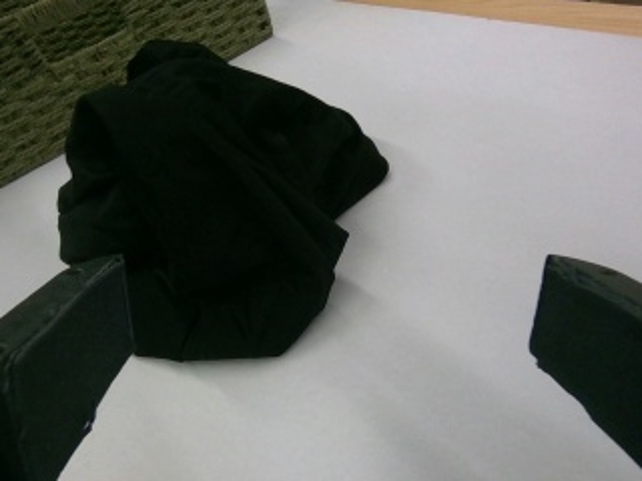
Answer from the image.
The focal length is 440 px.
- shallower of the spot at (x=560, y=393) and the spot at (x=564, y=167): The spot at (x=560, y=393)
- front-most of the spot at (x=91, y=207), the spot at (x=456, y=253): The spot at (x=91, y=207)
- the spot at (x=155, y=149)-to-spot at (x=512, y=117) depth gap: 4.4 inches
- d(the spot at (x=560, y=393), the spot at (x=512, y=117)): 7.4 inches
- the spot at (x=328, y=295) observed depth: 8.2 inches
